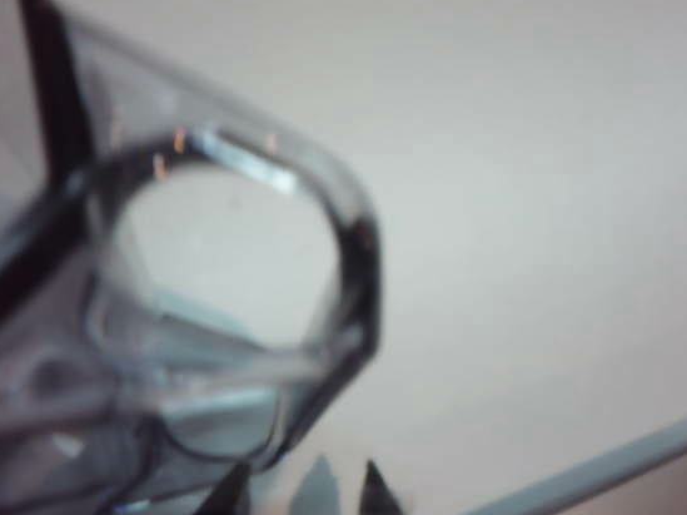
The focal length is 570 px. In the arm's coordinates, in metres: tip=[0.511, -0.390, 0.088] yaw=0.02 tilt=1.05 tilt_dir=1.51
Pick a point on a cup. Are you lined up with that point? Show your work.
Cup: at (227, 254)
Going straight down, the gripper lands at: (297, 512)
Error right in the picture ≈ -0.024 m
Error up in the picture ≈ 0.062 m
Picture right, in the arm's axes = (cos(yaw), sin(yaw)) = (cos(0.02), sin(0.02)) = (1.000, 0.020)
Picture up, in the arm's axes = (-sin(yaw), cos(yaw)) = (-0.020, 1.000)
Move = error right × picture right + error up × picture up = -0.024 × (1.000, 0.020) + 0.062 × (-0.020, 1.000) = (-0.025, 0.062) m
New position = tip + move = (0.511, -0.390) + (-0.025, 0.062) = (0.486, -0.328) m
Length of the move = √((-0.025)² + 0.062²) = 0.067 m
Lined up (within 0.02 m)? 0.067 ≥ 0.02, so no
